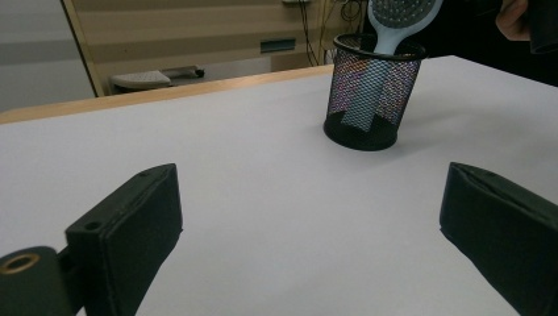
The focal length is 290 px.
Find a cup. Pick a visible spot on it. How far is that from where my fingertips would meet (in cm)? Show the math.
Where the fingertips would meet: at (303, 177), depth ≈ 11.4 cm
Cup: at (374, 77), depth ≈ 25.9 cm
Ahead = object depth − fingertip depth = 25.9 − 11.4 = 14.5 cm
Right of the fingertips ≈ 7.7 cm
Down from the fingertips ≈ -8.1 cm
Distance = √(ahead² + right² + down²) = √(14.5² + 7.7² + (-8.1)²) = 18.3 cm
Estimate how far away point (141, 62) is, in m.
1.276
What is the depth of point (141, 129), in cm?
31.7
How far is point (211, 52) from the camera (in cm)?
140.0
